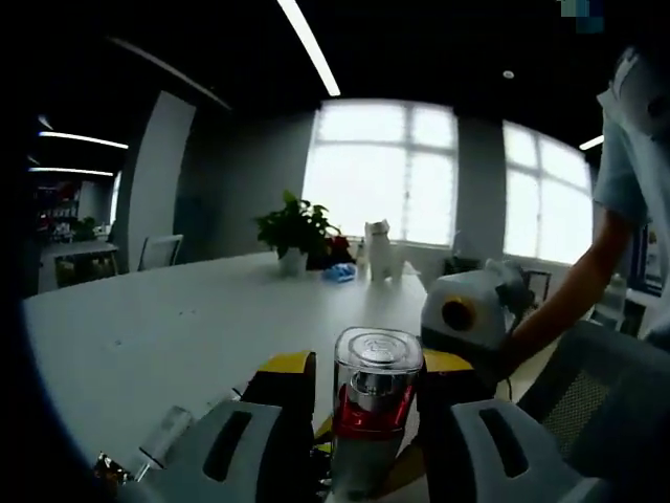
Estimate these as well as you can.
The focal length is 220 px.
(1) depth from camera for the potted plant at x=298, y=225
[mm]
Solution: 959 mm.
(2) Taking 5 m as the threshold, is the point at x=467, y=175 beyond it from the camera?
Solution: No.
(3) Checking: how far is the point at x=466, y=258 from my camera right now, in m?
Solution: 2.152 m.
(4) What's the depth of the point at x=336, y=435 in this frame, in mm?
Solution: 89 mm.
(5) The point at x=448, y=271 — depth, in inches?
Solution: 84.9 in.
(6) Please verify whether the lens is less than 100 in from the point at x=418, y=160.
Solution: Yes.
